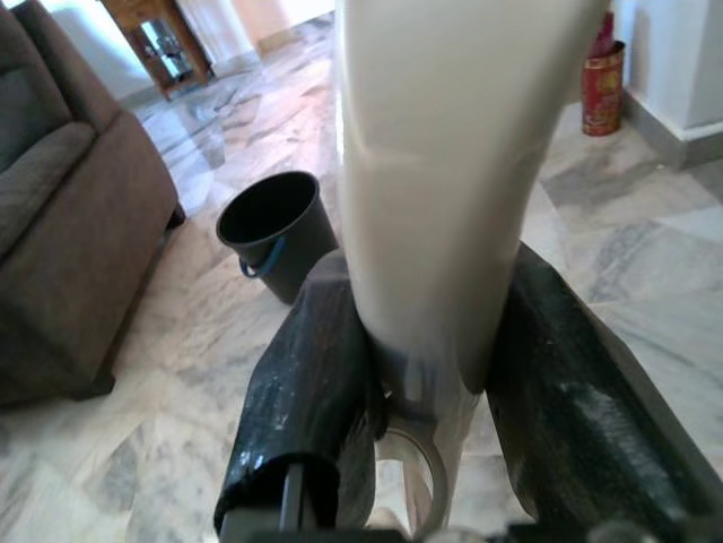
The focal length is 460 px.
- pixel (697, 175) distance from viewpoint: 42.6 in
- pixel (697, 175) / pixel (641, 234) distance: 8.9 in
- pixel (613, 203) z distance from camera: 43.9 in
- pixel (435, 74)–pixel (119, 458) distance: 51.4 in
